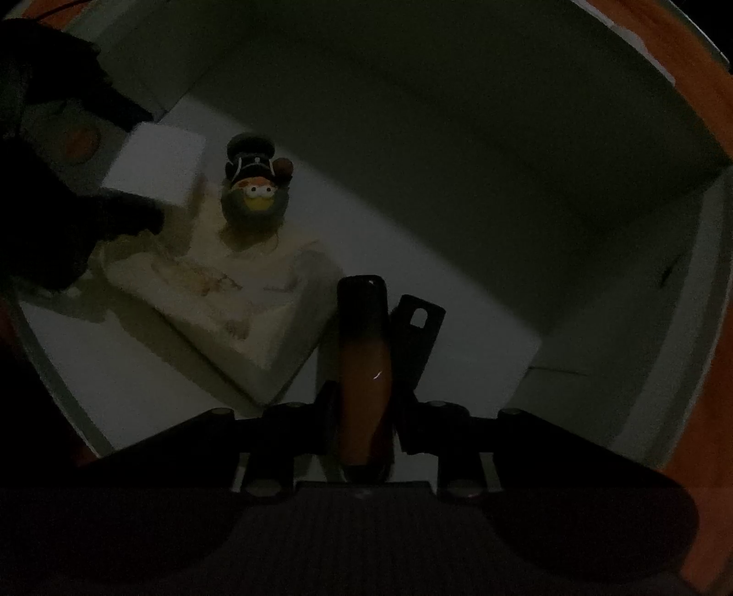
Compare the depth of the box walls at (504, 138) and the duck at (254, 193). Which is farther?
box walls
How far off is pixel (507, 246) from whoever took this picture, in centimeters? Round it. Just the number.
19
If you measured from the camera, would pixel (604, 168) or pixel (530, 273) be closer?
pixel (604, 168)
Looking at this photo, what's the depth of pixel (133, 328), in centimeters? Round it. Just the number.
18
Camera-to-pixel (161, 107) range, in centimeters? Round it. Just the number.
18
